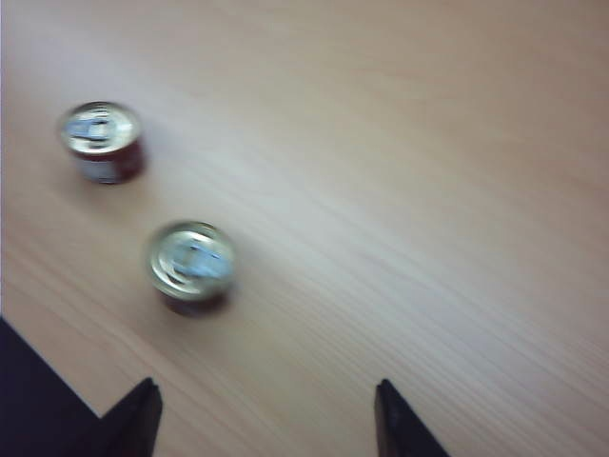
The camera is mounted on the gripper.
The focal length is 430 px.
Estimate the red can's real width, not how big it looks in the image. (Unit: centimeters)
Probably around 5.2 centimetres.
